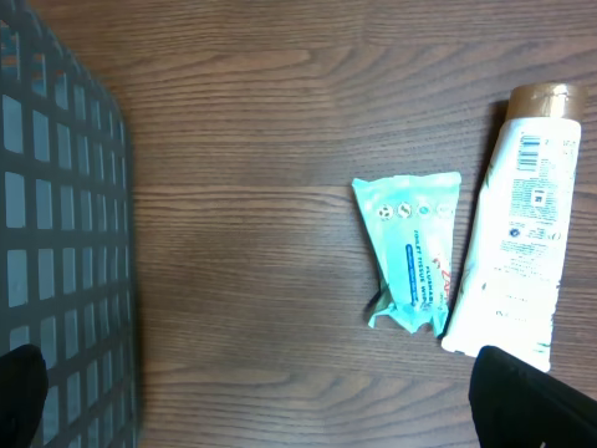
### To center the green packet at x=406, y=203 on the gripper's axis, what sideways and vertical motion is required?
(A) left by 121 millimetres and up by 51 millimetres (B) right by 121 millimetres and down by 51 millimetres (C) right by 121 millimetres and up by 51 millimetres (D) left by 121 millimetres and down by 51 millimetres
(B) right by 121 millimetres and down by 51 millimetres

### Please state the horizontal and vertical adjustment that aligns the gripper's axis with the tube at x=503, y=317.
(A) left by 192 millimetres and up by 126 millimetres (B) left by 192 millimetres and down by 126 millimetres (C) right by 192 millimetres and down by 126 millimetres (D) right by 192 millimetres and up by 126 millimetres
(C) right by 192 millimetres and down by 126 millimetres

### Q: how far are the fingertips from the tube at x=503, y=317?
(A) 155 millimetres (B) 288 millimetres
(B) 288 millimetres

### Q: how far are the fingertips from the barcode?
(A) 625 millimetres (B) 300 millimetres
(B) 300 millimetres

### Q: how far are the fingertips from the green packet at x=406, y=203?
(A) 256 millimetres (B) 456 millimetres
(A) 256 millimetres

